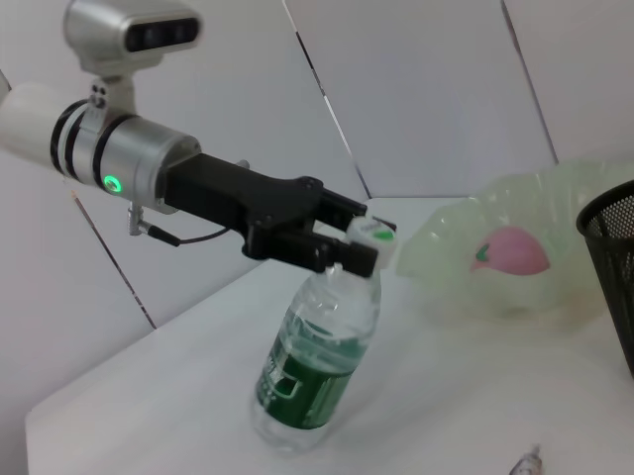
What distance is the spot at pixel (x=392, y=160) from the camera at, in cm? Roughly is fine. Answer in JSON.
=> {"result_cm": 88}
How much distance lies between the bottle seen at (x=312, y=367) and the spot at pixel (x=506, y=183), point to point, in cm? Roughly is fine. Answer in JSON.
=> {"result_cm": 33}
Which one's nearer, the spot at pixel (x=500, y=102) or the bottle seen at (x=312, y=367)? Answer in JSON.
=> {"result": "bottle seen at (x=312, y=367)"}
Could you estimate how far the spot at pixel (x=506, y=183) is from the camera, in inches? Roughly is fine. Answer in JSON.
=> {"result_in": 24}
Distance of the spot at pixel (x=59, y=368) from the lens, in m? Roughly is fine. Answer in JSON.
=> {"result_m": 0.84}
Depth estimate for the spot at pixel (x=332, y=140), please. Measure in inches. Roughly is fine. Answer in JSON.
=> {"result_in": 38}
